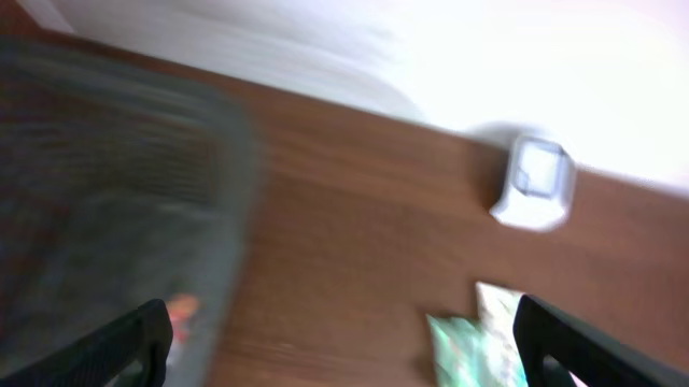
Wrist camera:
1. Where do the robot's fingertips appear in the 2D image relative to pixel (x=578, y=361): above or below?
Above.
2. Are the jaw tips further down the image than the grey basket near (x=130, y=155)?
Yes.
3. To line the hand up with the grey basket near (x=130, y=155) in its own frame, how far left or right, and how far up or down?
23.6 cm to the left, then 5.7 cm down.
